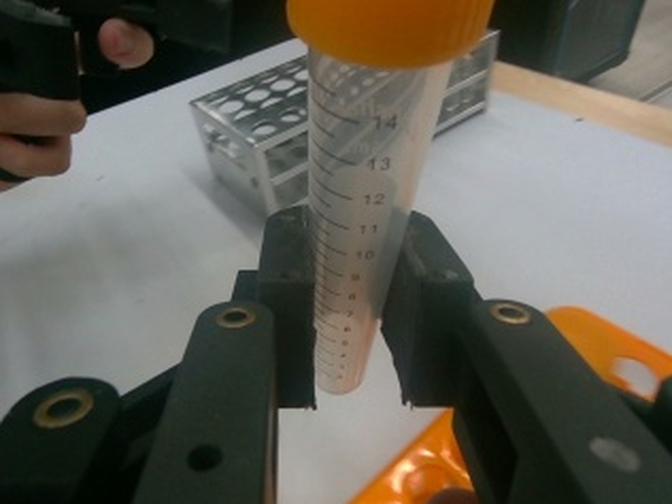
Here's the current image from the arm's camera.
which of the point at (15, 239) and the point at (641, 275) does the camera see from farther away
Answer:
The point at (15, 239)
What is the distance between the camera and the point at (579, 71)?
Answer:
Around 1712 mm
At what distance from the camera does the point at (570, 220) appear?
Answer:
Around 324 mm
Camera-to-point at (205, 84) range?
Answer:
Around 556 mm
